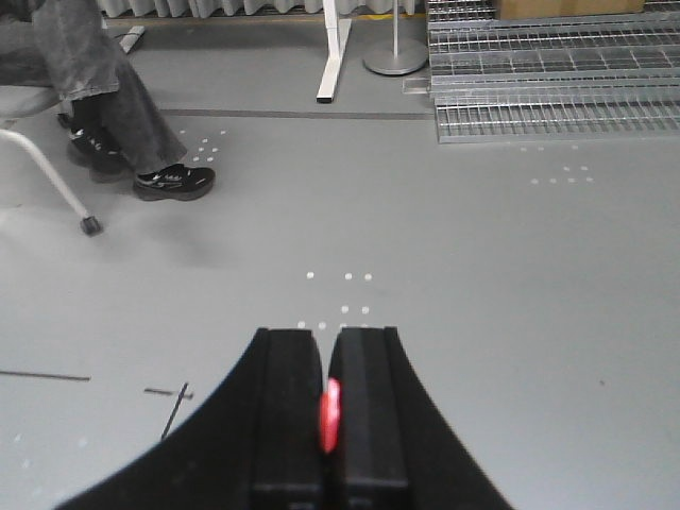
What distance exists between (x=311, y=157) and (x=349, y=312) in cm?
65.1

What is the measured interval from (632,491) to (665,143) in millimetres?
1120

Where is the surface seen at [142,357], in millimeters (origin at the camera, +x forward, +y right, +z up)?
(1286, -449, -308)

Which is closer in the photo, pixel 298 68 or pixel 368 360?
pixel 368 360

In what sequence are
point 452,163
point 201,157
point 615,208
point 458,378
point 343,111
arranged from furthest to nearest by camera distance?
point 343,111 > point 201,157 > point 452,163 > point 615,208 > point 458,378

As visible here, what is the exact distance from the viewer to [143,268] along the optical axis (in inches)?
58.71

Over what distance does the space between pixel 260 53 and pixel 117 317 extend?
1.396m

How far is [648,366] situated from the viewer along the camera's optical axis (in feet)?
3.767

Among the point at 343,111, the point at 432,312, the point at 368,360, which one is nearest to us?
the point at 368,360

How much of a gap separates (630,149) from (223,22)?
1.870m

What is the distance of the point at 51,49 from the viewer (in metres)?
1.281

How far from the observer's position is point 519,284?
1331mm

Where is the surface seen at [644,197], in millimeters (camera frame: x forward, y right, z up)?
(1499, 901, 97)

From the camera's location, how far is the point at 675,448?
1.022 m

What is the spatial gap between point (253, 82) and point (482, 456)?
1.645 m

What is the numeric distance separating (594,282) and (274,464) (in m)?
1.403

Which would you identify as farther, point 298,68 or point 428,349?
point 298,68

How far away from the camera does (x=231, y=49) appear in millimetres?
2365

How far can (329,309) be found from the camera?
1329mm

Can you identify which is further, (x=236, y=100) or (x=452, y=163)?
(x=236, y=100)

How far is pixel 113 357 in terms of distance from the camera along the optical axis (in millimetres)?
1294

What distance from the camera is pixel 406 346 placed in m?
1.210

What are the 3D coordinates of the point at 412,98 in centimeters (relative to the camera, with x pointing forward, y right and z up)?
(195.9, 32.0, 49.6)
